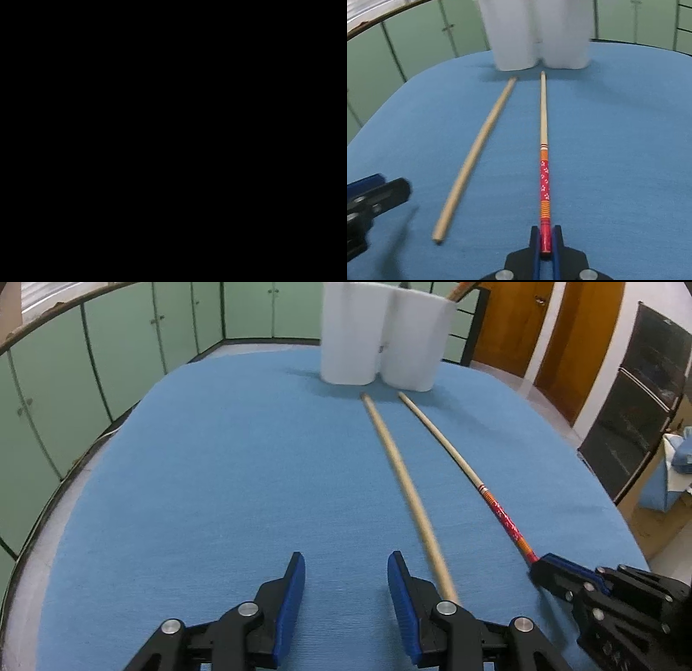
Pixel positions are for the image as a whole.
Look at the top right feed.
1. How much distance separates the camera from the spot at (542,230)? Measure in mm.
Somewhere near 122 mm.
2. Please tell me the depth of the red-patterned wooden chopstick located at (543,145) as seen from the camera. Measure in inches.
Estimated at 7.1 in.
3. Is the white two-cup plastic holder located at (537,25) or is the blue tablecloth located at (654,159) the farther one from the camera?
Looks like the white two-cup plastic holder.
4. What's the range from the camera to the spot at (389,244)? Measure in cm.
14.2 cm or so.
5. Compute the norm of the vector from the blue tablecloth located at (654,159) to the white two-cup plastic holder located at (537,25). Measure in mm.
~223 mm
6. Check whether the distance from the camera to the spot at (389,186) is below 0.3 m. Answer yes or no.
Yes
